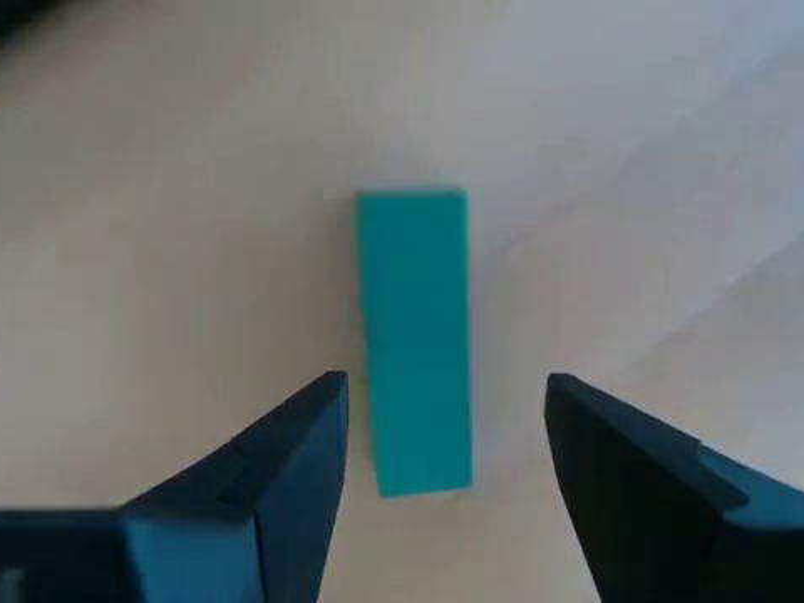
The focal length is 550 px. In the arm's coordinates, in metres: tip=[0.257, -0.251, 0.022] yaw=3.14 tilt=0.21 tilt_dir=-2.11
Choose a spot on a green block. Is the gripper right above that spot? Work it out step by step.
Green block: at (416, 340)
Where the gripper would land: (433, 351)
Gap right in the image ≈ -0.005 m
Gap up in the image ≈ 0.003 m
Image right, in the arm's axes = (cos(yaw), sin(yaw)) = (cos(3.14), sin(3.14)) = (-1.000, 0.002)
Image up, in the arm's axes = (-sin(yaw), cos(yaw)) = (-0.002, -1.000)
Move = gap right × image right + gap up × image up = -0.005 × (-1.000, 0.002) + 0.003 × (-0.002, -1.000) = (0.005, -0.003) m
Goal = tip + move = (0.257, -0.251) + (0.005, -0.003) = (0.262, -0.254) m
Length of the move = √(0.005² + (-0.003)²) = 0.006 m
Lined up (within 0.02 m)? 0.006 < 0.02, so yes
